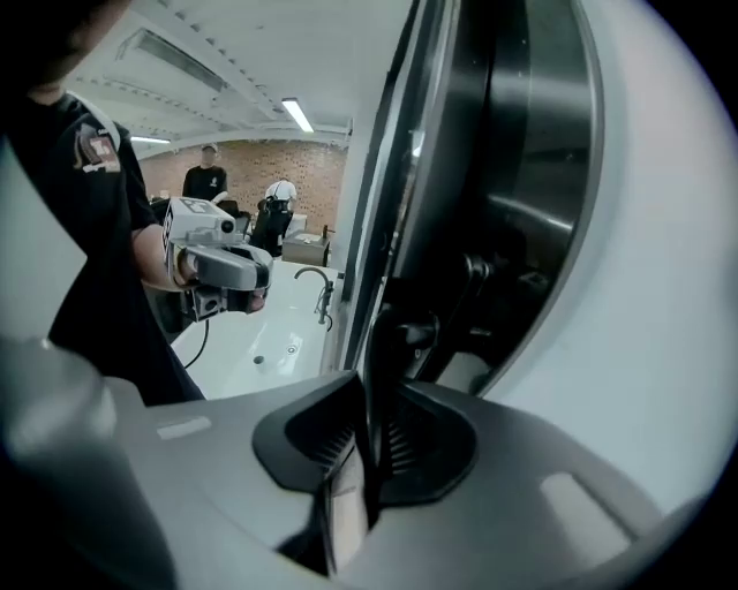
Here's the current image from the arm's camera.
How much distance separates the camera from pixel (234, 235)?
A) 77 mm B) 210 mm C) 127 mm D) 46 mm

B

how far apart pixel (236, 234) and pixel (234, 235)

8 mm.

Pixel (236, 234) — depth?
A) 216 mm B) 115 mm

A

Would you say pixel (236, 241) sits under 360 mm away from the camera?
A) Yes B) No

A

